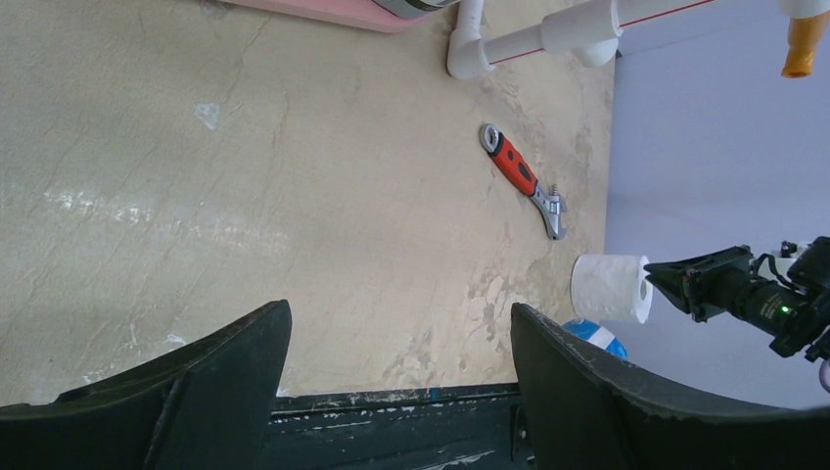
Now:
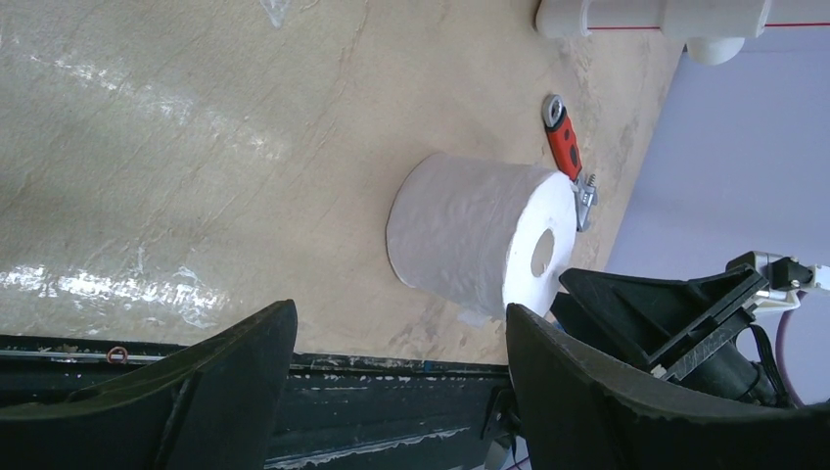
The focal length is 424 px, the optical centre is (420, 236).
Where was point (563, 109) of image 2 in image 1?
[499, 134]
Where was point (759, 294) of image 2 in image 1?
moved
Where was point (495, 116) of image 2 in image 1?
[433, 154]
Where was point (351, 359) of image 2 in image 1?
[352, 399]
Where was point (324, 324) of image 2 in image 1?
[312, 367]
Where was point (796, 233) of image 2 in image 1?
[770, 190]
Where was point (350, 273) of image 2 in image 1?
[327, 317]
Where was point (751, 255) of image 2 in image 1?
moved
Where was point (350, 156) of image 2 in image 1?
[301, 216]
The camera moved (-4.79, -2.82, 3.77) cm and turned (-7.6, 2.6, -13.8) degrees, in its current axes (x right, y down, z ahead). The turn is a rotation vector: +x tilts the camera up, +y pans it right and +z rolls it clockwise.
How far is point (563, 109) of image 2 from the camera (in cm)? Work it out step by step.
Match in image 1: (499, 134)
Lens distortion: small
With the camera's turn undone = (499, 134) rotated by (7.6, -2.6, 13.8) degrees = (512, 95)
Parallax in x = 512 - 563 = -51 px
Pixels from centre = 512 - 420 = 92 px
Depth = (focal length * move right - pixels from centre * move ahead) / parallax = (424 * (-4.79) - 92 * 3.77) / (-51) = (-2030.96 - 346.84) / (-51) = -2377.8 / (-51) = 46.6 cm
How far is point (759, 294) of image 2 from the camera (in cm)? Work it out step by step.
Match in image 1: it moved, so can't triangulate
Estimated depth ~ 29.5 cm
